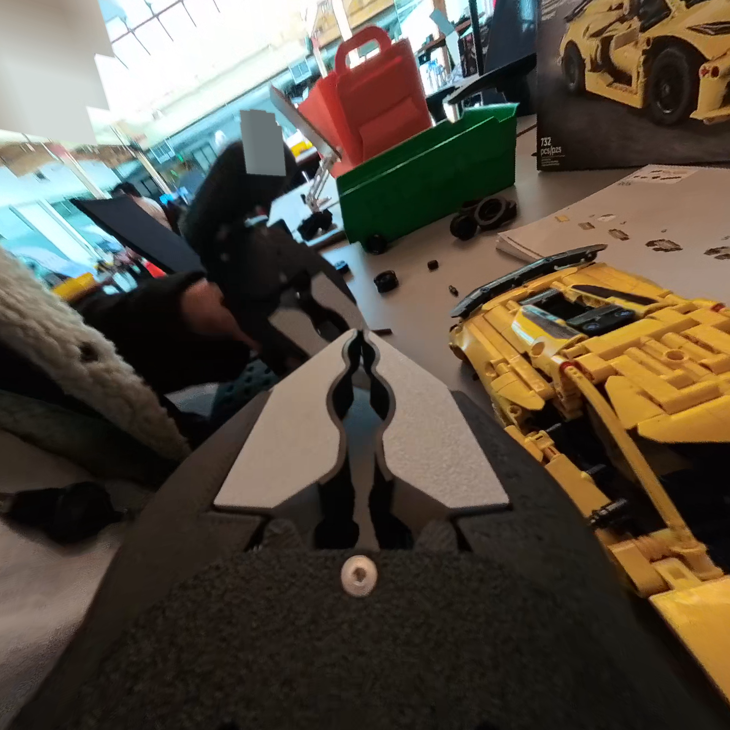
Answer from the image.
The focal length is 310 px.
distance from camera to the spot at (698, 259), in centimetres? Estimated at 22.7 centimetres.
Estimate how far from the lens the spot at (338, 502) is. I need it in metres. 0.211 metres.
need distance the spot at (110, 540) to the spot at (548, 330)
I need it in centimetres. About 29.4 centimetres, straight-line.
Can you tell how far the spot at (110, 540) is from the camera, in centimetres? Its depth is about 19.5 centimetres.
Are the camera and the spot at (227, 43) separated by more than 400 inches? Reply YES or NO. NO.
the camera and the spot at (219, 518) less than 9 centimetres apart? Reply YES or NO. YES.
